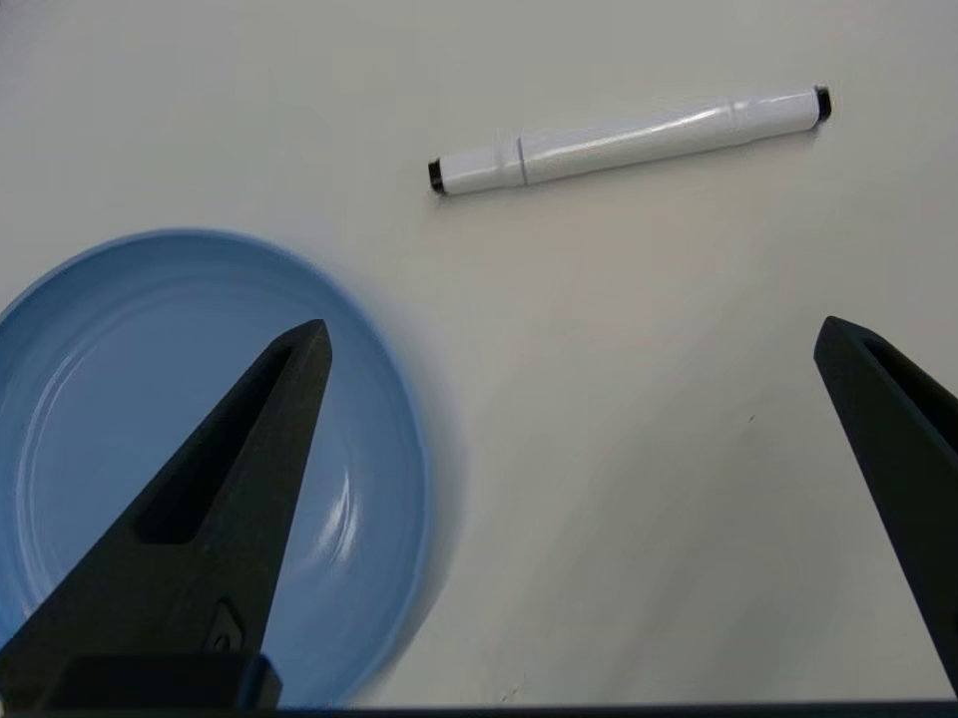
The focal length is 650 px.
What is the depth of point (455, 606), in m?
0.245
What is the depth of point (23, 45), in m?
0.289
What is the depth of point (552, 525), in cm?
24.3
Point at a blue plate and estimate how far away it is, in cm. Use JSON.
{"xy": [113, 352], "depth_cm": 26.3}
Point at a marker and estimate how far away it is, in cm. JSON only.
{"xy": [720, 123], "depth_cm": 23.5}
